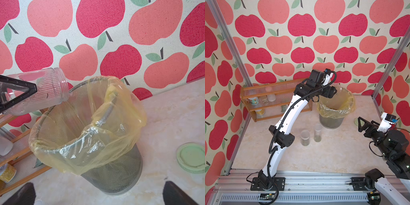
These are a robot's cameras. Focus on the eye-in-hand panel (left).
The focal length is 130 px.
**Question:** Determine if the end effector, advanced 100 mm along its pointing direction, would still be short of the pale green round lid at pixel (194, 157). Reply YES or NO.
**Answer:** YES

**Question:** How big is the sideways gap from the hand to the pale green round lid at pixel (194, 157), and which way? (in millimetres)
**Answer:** Right 268 mm

